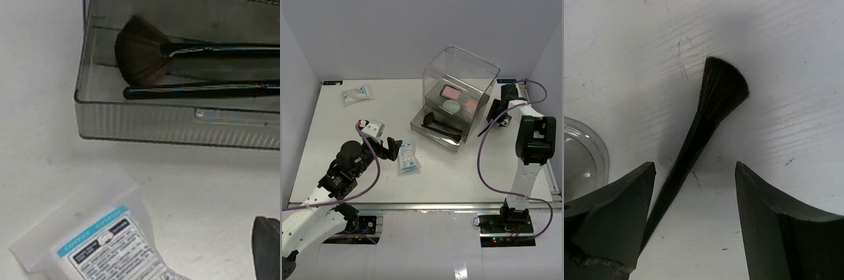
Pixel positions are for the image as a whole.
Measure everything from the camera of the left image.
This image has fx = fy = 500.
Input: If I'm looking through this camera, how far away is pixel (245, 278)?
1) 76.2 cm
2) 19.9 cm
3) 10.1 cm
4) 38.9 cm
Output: 4
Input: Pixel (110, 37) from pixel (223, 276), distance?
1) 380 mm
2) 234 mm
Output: 2
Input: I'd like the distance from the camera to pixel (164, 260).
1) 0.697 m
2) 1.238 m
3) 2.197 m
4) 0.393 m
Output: 4
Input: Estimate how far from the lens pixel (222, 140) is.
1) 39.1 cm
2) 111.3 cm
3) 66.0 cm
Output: 1
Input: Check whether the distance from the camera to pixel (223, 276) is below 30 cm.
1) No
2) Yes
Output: 1
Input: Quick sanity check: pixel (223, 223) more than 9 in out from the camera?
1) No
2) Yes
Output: 2
